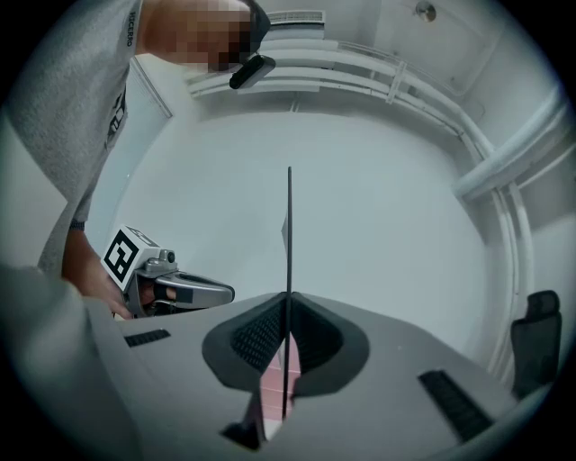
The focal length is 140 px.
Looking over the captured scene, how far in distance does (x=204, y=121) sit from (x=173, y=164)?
1.936ft

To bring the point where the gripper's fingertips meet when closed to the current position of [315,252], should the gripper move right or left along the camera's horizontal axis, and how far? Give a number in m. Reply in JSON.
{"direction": "right", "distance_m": 0.143}

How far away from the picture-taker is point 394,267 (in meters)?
0.614

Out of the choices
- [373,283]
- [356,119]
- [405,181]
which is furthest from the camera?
[356,119]

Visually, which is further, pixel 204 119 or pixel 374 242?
pixel 204 119

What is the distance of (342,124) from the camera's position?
35.52 inches

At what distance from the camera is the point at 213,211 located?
773mm

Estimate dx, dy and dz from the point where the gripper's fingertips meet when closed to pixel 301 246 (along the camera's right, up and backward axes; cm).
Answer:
(7.5, -4.4, -58.2)

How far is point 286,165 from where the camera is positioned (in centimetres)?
82.6

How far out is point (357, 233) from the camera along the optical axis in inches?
26.85

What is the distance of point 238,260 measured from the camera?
68.5 cm

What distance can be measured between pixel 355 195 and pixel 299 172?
369 mm

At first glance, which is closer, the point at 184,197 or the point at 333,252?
the point at 333,252

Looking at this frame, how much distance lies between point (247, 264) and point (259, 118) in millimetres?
1187

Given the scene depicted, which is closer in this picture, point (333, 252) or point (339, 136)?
point (333, 252)

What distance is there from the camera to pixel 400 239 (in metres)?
0.649

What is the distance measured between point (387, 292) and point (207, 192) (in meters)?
1.230

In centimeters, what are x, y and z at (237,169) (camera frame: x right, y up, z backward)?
(-34.7, 38.9, -84.6)

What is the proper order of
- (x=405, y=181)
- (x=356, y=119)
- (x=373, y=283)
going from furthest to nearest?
(x=356, y=119) → (x=405, y=181) → (x=373, y=283)

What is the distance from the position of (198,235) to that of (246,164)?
0.554 m

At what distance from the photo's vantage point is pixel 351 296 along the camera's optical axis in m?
0.601

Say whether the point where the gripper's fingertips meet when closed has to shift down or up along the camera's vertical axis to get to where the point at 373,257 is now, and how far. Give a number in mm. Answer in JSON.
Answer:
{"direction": "down", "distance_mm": 108}

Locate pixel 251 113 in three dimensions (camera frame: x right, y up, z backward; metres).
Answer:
(-0.343, 1.051, -1.021)

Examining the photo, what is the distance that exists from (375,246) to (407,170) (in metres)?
0.656

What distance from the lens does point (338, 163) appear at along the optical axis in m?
0.803

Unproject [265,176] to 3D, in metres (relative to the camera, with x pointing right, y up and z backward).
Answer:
(-0.141, 0.314, -0.812)

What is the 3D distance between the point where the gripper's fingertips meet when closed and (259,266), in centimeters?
60.2
